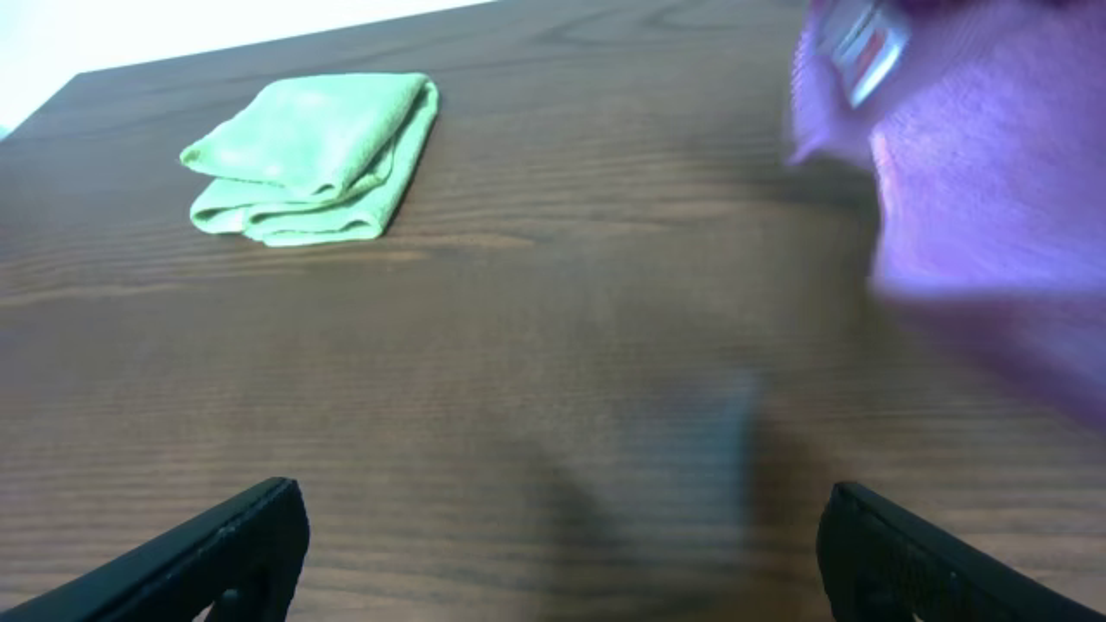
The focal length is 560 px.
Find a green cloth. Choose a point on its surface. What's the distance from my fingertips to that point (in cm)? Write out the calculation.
Where the fingertips would meet: at (551, 510), depth ≈ 9.5 cm
Green cloth: at (308, 158), depth ≈ 35.6 cm
Forward = object depth − fingertip depth = 35.6 − 9.5 = 26.1 cm
Right of the fingertips ≈ -15.8 cm
Down from the fingertips ≈ -13.2 cm
Total distance = √(forward² + right² + down²) = √(26.1² + (-15.8)² + (-13.2)²) = 33.2 cm
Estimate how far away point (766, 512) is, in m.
0.202
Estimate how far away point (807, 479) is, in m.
0.207
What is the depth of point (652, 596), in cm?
19.1
